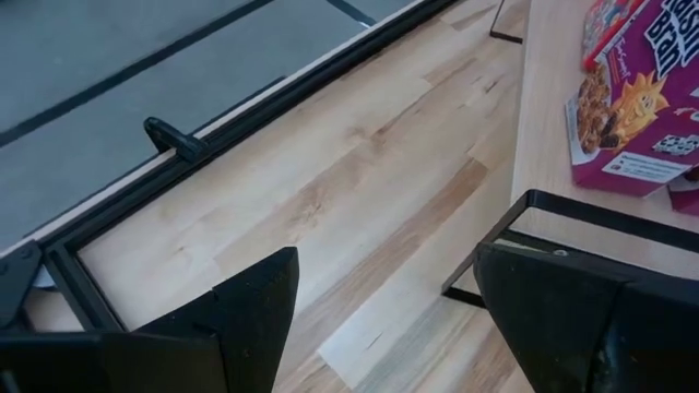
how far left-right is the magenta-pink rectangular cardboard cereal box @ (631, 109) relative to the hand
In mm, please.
Something like 135 mm to the right.
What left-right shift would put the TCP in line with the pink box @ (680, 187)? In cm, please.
Roughly 18.9 cm to the right.
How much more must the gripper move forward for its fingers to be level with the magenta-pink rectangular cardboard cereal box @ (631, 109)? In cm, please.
Around 9.2 cm forward.
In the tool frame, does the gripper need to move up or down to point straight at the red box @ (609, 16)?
Go up.
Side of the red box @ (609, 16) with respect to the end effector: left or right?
Right for the red box @ (609, 16).
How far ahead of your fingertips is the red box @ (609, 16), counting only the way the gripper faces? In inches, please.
7.6 in from the fingertips.
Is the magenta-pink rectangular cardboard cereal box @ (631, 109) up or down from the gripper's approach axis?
You'd move up.
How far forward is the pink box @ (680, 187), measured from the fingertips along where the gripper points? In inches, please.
That'd be 4.2 in.
